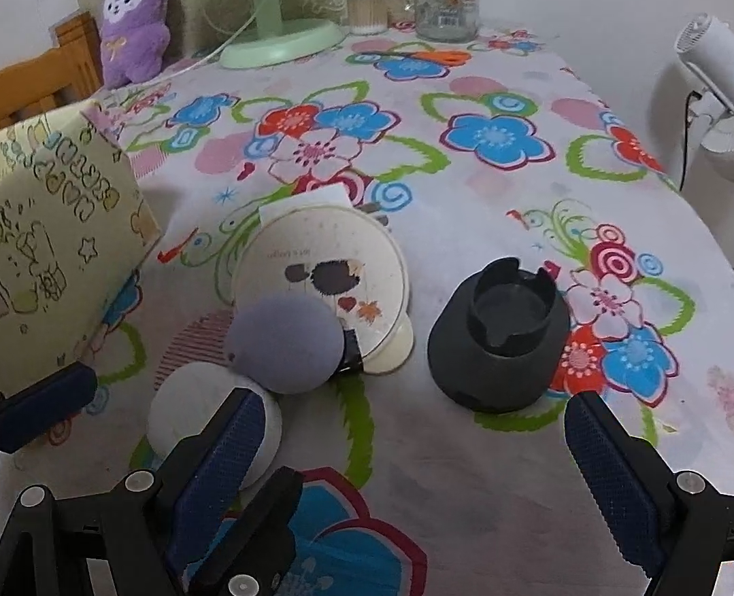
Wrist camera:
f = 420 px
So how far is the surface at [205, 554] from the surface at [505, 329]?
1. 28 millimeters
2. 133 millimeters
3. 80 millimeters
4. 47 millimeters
2. 133 millimeters
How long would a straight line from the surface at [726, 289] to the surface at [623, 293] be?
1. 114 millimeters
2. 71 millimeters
2. 71 millimeters
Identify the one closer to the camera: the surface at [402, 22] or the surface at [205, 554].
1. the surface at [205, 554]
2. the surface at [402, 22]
1. the surface at [205, 554]
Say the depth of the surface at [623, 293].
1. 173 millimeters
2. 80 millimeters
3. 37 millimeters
1. 173 millimeters
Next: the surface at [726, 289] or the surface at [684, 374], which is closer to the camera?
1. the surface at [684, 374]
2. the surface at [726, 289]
1. the surface at [684, 374]
